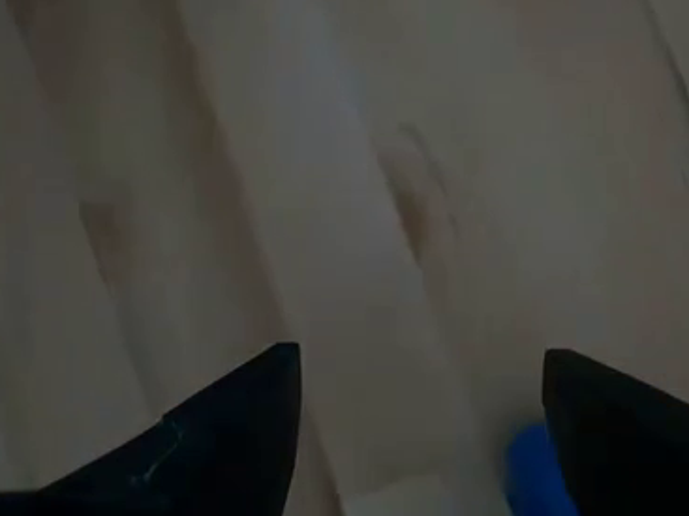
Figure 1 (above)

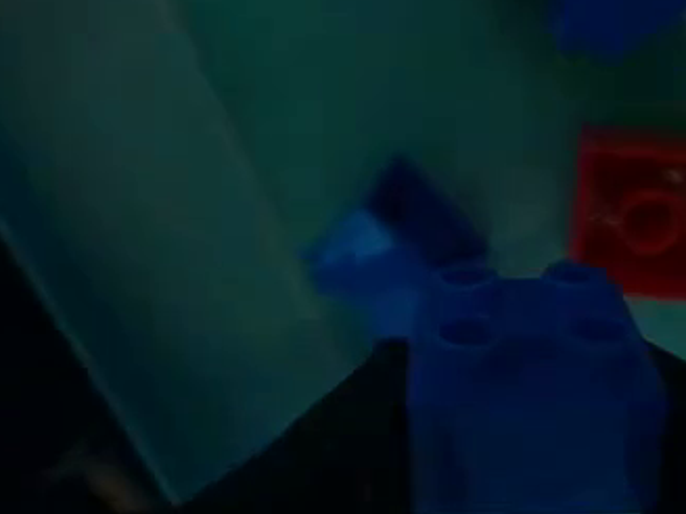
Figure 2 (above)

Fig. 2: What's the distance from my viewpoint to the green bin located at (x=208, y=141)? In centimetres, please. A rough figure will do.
18
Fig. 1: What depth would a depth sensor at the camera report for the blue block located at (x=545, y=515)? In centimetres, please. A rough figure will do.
14
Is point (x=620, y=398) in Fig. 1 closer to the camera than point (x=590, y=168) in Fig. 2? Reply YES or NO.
YES
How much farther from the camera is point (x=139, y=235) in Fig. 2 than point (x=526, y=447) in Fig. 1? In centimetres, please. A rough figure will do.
4
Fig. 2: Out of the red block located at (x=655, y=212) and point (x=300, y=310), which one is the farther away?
point (x=300, y=310)
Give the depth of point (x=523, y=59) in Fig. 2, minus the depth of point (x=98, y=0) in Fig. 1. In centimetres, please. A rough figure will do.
-5
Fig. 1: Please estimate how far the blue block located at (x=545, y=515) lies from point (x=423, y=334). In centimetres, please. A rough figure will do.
6
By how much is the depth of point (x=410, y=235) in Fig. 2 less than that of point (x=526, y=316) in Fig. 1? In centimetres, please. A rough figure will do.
3
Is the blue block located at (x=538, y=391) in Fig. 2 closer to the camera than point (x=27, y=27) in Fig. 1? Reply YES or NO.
YES
